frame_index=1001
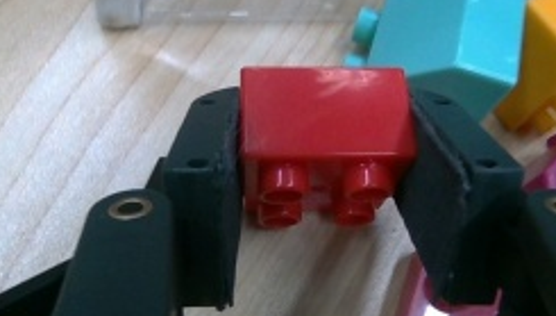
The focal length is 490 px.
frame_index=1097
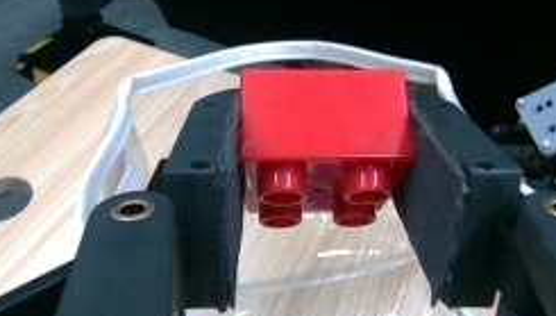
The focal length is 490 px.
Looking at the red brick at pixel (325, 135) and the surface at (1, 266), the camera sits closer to the red brick at pixel (325, 135).
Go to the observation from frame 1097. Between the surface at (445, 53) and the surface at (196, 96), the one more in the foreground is the surface at (196, 96).
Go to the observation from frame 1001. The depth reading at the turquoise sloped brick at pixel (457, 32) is 102mm.
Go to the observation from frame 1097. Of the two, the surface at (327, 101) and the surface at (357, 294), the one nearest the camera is the surface at (327, 101).
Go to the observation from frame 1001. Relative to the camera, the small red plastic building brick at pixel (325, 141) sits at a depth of 86mm.
